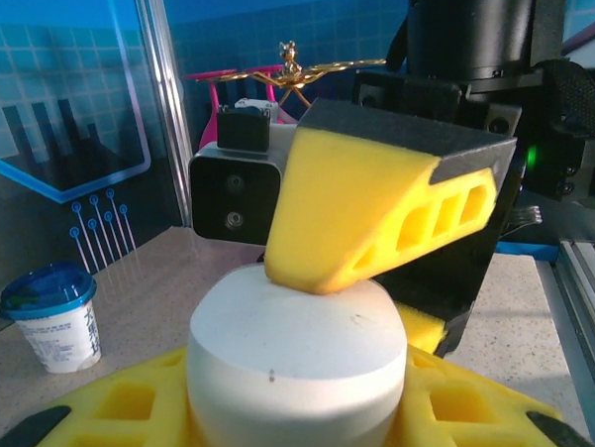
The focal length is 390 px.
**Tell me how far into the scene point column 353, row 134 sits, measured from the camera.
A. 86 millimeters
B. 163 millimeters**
A. 86 millimeters

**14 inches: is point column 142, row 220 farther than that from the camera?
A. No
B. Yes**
B. Yes

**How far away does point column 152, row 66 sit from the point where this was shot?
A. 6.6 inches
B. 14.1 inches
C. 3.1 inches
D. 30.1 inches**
D. 30.1 inches

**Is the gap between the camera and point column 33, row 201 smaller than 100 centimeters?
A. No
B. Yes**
B. Yes

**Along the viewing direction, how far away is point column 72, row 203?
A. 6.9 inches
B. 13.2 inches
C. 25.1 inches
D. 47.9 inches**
C. 25.1 inches

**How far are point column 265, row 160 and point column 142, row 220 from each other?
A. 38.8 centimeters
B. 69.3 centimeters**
B. 69.3 centimeters

